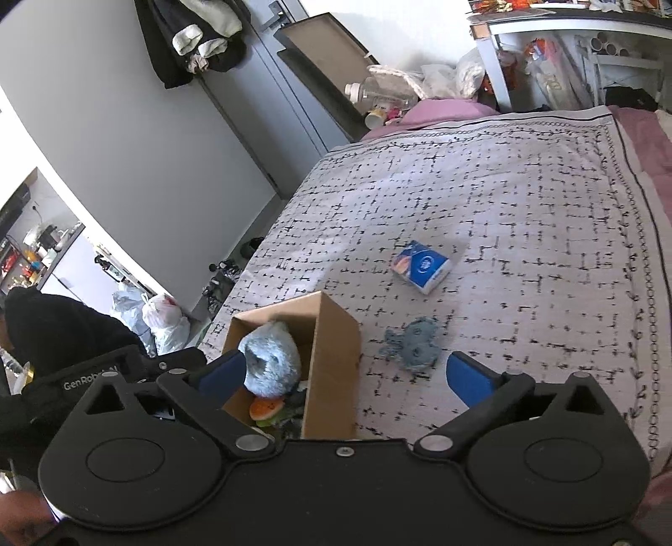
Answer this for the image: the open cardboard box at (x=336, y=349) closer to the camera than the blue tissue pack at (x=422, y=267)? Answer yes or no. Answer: Yes
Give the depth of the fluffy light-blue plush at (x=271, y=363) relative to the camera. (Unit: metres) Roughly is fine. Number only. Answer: 0.35
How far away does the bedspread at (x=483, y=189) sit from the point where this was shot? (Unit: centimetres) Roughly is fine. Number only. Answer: 46
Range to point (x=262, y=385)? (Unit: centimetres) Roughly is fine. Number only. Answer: 34
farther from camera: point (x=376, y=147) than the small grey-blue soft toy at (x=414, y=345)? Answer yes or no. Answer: Yes
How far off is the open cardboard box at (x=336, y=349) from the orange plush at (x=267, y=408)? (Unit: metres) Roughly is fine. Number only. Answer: 0.13
